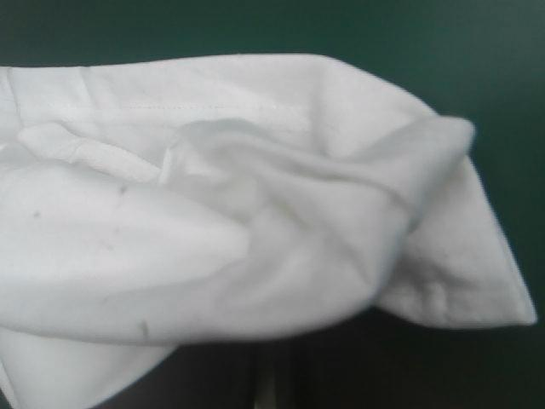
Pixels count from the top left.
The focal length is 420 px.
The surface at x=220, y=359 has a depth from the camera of 7 cm.
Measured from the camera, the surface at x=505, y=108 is 9 cm away.
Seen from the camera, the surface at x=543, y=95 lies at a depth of 9 cm.
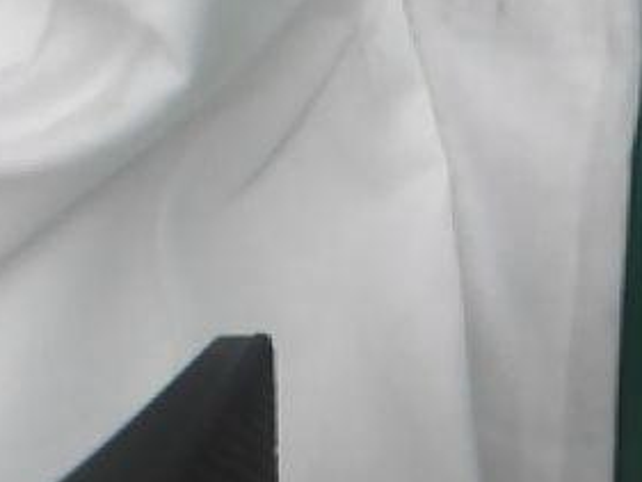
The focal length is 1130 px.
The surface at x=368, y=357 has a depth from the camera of 18 cm.
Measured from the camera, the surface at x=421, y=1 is 17 cm away.
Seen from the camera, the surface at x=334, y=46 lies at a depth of 18 cm.
